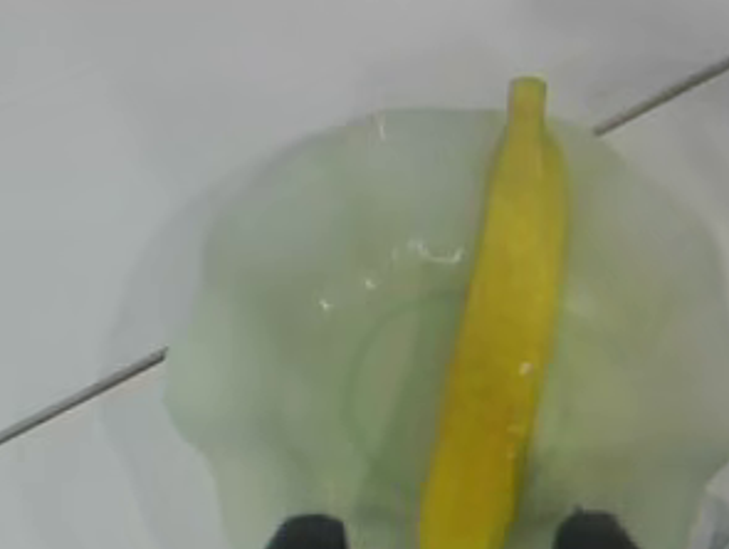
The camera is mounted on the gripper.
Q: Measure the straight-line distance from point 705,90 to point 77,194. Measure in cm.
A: 29.3
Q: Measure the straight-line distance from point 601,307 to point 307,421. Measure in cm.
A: 13.2
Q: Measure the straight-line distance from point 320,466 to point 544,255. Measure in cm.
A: 12.4
